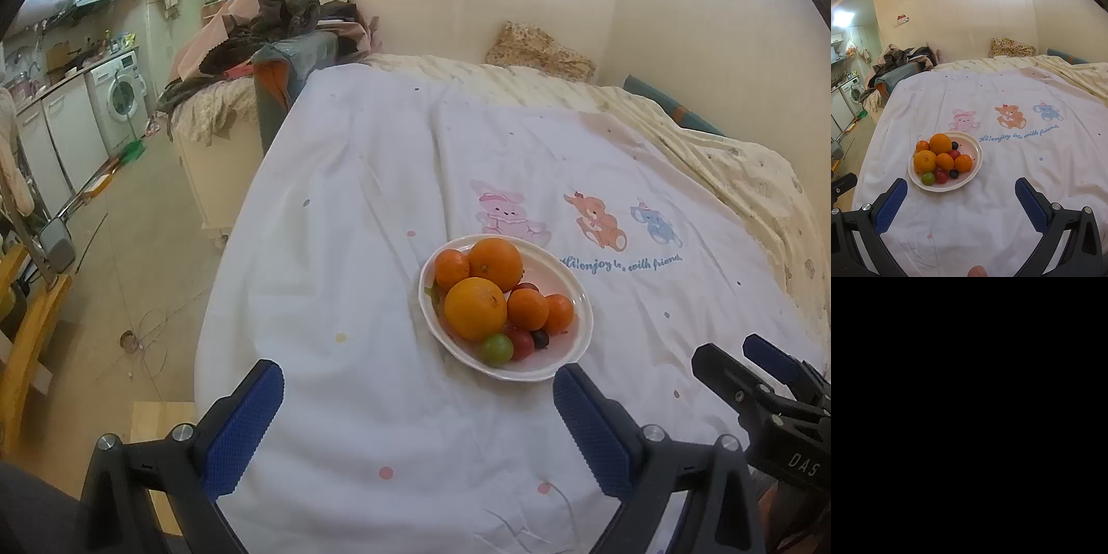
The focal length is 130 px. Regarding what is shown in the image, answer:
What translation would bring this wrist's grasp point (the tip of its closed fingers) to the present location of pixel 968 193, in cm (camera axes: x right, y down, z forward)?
(0.6, 7.9, 13.7)

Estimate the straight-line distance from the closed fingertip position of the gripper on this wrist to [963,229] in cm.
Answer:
14.8

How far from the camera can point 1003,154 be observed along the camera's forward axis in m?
0.333

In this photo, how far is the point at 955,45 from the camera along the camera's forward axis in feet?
4.278

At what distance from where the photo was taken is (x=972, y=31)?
3.978 ft

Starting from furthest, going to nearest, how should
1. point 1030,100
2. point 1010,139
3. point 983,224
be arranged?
point 1030,100
point 1010,139
point 983,224

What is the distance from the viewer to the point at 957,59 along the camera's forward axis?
1.420 m

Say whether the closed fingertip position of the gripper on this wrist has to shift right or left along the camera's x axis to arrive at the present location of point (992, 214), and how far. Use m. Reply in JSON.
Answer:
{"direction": "right", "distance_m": 0.053}

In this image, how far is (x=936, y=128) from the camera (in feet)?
1.453

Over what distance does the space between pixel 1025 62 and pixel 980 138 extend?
39.86 inches

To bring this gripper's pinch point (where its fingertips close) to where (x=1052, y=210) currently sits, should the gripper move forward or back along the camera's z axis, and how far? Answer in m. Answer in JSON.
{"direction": "back", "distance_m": 0.067}

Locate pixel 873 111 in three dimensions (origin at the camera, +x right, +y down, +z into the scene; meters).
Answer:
(-0.691, -0.202, 0.754)

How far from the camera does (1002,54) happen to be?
1.372m

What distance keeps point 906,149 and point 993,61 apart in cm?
106.8

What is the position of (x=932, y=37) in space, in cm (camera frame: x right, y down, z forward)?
(-42.5, -123.4, 120.0)

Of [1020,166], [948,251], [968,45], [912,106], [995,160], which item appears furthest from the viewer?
[968,45]

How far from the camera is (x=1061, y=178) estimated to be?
244mm

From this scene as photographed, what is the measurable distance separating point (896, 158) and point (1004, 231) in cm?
34.0

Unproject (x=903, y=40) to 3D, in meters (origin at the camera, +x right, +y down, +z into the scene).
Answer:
(-0.798, -1.255, 1.160)

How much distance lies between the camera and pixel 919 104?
570 mm

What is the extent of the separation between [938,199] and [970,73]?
81.8 centimetres

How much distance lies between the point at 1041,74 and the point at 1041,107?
1.277 ft

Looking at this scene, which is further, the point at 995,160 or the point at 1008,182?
the point at 995,160

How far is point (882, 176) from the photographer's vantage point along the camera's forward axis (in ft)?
0.951

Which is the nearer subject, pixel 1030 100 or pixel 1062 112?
pixel 1062 112

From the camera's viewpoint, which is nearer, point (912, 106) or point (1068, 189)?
point (1068, 189)

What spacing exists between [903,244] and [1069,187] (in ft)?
1.228
